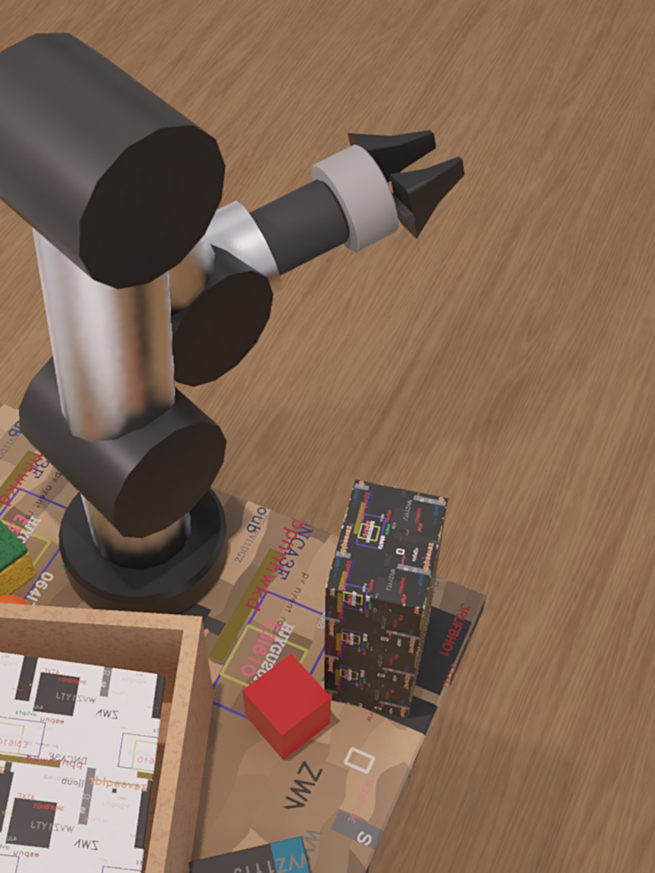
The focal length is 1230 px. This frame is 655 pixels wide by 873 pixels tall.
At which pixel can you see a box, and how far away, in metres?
(381, 596), 0.771 metres

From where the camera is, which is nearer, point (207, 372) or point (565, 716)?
point (207, 372)

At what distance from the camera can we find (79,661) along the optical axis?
85.5 centimetres

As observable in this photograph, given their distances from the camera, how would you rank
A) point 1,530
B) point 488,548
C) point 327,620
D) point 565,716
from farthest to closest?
point 488,548, point 565,716, point 1,530, point 327,620

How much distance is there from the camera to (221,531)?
0.953 m

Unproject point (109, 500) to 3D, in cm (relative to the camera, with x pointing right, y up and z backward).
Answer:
(-14.3, -4.2, -80.3)

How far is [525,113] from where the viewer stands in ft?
7.392

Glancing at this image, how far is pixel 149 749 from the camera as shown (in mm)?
752

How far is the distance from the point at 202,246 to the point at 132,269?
13.8 cm

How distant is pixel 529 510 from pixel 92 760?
108.5 centimetres

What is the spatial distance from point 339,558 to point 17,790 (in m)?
0.239

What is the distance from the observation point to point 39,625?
0.816m

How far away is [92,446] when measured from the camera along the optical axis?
0.807 meters

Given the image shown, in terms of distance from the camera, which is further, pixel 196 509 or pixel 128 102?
pixel 196 509

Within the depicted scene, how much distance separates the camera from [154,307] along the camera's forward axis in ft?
2.398

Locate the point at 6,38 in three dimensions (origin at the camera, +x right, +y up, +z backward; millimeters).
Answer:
(-622, 770, -2376)

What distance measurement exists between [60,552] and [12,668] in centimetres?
18.5

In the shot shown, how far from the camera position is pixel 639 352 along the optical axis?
1.910 m
